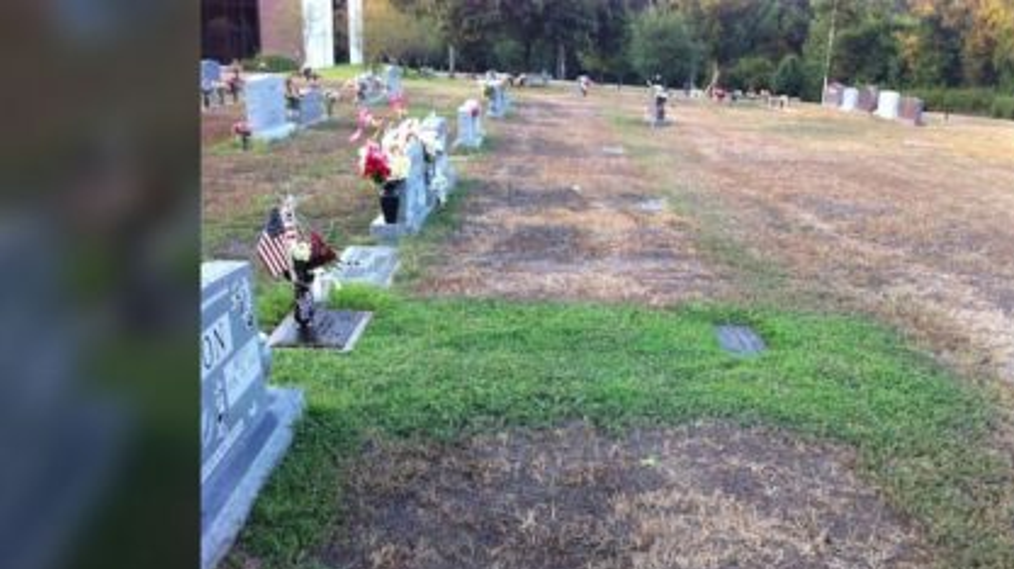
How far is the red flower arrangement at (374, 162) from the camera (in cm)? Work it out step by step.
Edge pixels: (367, 139), (381, 184)
Real span ~ 38.0 cm
Span in pixels = sqrt((381 - 367)**2 + (184 - 139)**2) = 47 px
Focal length ~ 1120 px
Distance from the camera = focal length * real span / span in pixels = 1120 * 38.0 / 47 = 905.5 cm
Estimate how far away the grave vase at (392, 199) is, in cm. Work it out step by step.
Edge pixels: (392, 179), (388, 224)
Real span ~ 36.7 cm
Span in pixels = sqrt((392 - 388)**2 + (224 - 179)**2) = 45 px
Distance from the camera = focal length * real span / span in pixels = 1120 * 36.7 / 45 = 913.4 cm
